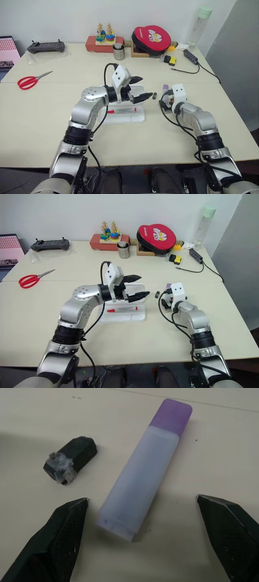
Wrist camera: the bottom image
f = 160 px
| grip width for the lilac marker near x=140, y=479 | 2.5 cm |
